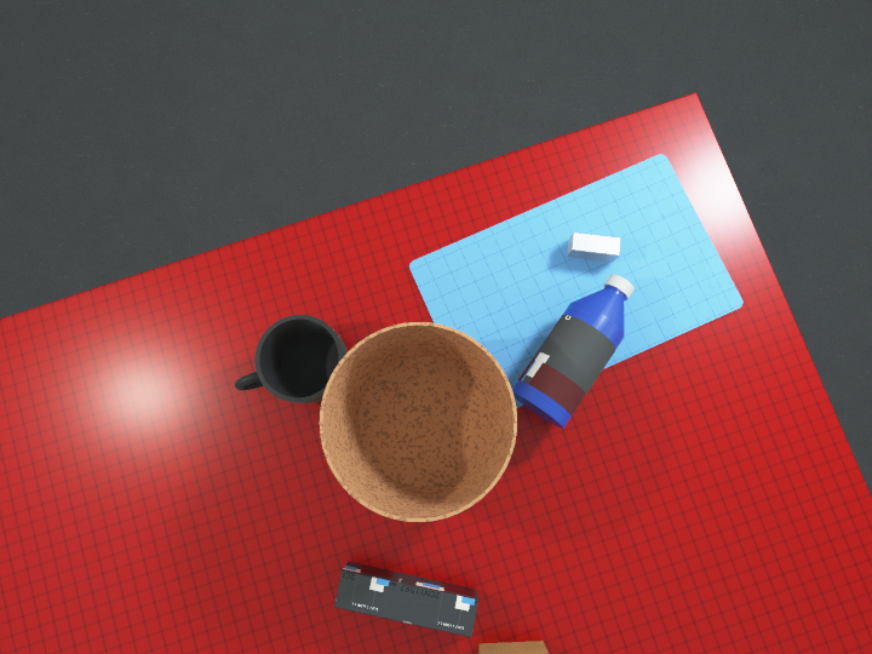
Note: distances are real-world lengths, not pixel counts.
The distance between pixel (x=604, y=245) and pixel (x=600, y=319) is 10 centimetres.
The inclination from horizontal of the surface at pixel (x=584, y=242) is 0 deg.
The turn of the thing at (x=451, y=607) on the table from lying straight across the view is 12 deg.
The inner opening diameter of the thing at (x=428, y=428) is 17 centimetres.
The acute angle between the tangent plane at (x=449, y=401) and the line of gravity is 90 deg.
